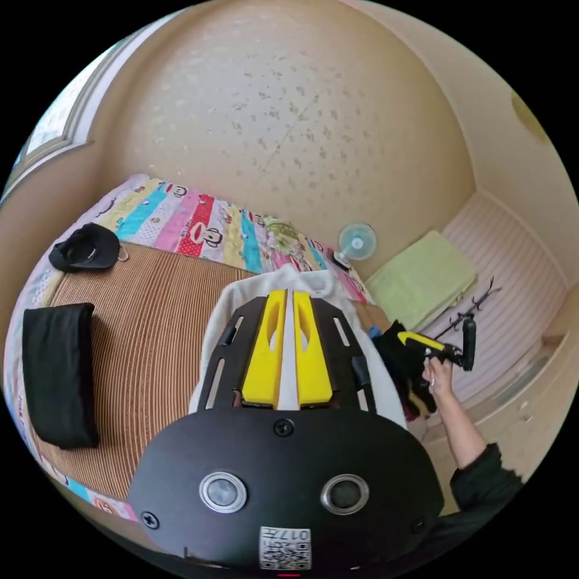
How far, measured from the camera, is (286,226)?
1.201m

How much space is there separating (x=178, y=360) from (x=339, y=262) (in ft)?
4.552

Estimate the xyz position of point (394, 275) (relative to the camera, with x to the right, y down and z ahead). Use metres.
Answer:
(1.245, -0.239, 1.851)

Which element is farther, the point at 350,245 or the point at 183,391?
the point at 350,245

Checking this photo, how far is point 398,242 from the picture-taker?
1730 mm

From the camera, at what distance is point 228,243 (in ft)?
2.638

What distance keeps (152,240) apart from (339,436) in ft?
2.700

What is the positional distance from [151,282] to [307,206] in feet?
4.043

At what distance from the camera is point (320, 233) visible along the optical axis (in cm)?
148.6

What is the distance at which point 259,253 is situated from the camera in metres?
0.899

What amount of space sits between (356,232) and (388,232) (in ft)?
2.105

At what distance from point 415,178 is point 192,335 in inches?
82.06

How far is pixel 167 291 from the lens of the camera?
0.462 m

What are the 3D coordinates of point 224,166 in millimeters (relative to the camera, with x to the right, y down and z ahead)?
(-471, -895, 915)

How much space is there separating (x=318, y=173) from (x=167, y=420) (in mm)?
1545

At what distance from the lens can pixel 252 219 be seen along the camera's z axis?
1120mm

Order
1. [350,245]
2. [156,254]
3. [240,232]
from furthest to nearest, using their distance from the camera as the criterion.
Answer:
[350,245] > [240,232] > [156,254]

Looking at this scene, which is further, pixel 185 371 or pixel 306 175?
pixel 306 175

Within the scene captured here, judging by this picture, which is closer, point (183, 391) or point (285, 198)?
point (183, 391)

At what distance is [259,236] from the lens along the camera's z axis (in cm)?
103.6

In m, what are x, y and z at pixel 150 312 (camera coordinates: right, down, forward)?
(-0.412, 0.050, 0.387)

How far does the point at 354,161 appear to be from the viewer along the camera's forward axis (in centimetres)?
104.0

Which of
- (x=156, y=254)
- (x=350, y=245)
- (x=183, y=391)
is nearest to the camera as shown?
(x=183, y=391)
